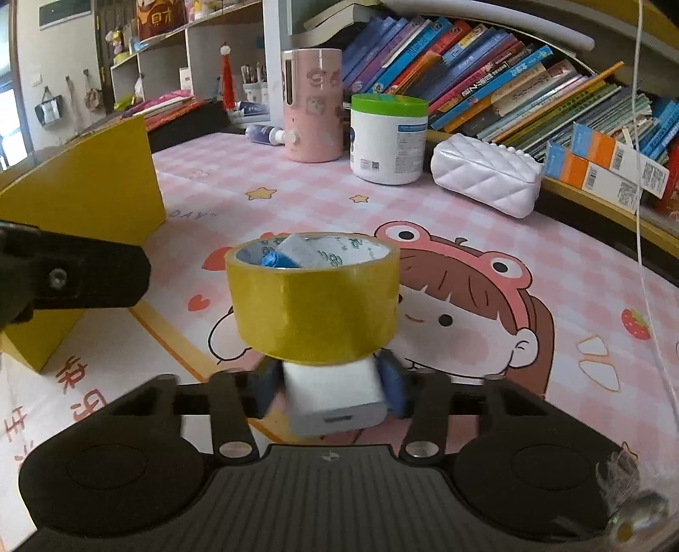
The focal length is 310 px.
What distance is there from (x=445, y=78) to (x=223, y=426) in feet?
1.67

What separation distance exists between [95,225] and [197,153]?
1.194 feet

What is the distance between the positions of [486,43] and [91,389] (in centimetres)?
57.7

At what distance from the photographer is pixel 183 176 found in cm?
41.5

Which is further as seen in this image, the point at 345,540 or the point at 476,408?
the point at 476,408

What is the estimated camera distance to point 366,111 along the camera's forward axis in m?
0.32

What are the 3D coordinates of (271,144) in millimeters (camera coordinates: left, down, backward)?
(95, -234, -497)

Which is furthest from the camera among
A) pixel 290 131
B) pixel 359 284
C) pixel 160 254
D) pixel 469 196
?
pixel 290 131

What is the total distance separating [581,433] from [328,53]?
17.31 inches

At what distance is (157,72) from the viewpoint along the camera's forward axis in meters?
0.88

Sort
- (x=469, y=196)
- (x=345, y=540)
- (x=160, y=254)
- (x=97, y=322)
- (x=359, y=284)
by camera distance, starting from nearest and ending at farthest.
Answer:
1. (x=345, y=540)
2. (x=359, y=284)
3. (x=97, y=322)
4. (x=160, y=254)
5. (x=469, y=196)

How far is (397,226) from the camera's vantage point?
0.932 ft

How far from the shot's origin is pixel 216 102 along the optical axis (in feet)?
2.07

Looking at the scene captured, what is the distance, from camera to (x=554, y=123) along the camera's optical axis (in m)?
0.31

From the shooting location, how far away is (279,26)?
1.304 feet

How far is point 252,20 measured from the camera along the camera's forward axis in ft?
2.25

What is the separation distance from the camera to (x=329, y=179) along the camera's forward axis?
14.66 inches

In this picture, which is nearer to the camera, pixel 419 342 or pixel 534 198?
pixel 419 342

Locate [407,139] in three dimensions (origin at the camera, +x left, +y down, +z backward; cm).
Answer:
(-8.8, -15.8, -31.9)

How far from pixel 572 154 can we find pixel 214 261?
42.3 centimetres

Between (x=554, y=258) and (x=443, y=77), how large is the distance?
321 millimetres

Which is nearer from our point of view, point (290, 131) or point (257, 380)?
point (257, 380)

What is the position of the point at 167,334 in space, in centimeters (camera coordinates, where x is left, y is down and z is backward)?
(10.5, 3.4, -18.8)
